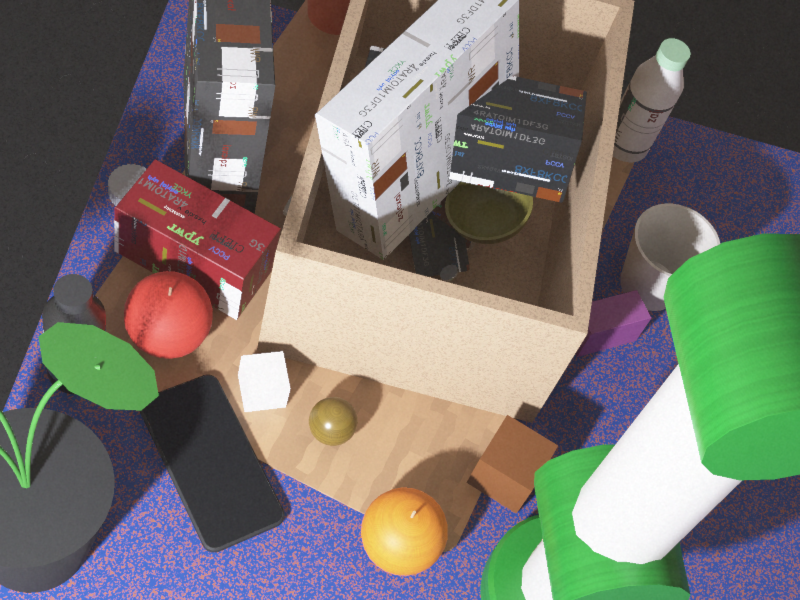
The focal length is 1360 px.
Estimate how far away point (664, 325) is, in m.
1.33
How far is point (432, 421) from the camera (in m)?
1.23
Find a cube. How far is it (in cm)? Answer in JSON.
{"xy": [263, 381], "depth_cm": 117.6}
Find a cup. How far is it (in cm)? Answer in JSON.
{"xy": [664, 248], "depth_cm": 134.6}
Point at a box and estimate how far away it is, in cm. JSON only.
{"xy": [412, 118], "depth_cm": 112.0}
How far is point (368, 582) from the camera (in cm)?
114.3
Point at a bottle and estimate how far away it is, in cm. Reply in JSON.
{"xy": [649, 100], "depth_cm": 133.9}
